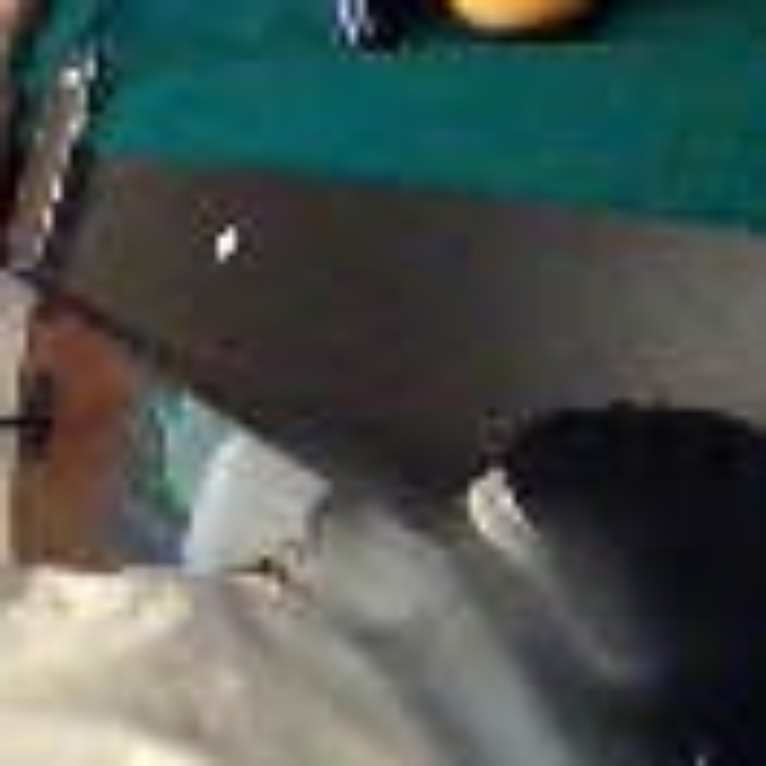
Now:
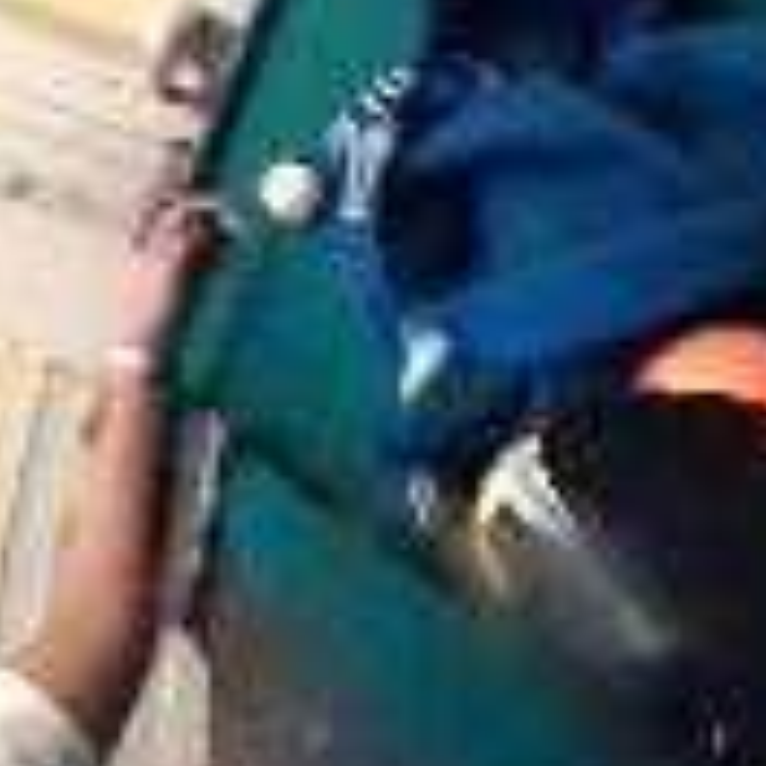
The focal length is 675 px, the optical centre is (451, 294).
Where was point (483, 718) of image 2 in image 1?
[440, 107]
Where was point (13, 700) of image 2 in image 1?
out of view
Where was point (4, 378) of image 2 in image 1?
out of view
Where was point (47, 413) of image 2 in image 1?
out of view
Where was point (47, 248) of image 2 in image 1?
out of view
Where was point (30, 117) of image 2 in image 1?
out of view
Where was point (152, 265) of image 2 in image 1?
out of view
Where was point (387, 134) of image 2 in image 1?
out of view
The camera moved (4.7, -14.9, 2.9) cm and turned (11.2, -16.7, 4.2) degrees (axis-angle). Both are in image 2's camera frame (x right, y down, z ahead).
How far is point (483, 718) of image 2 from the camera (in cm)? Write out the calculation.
In image 1: (440, 107)
Lens distortion: too large to triangulate
Estimated depth ≈ 18.3 cm
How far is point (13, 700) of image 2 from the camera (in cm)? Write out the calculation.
In image 1: out of view, so can't triangulate
Estimated depth ≈ 43.0 cm
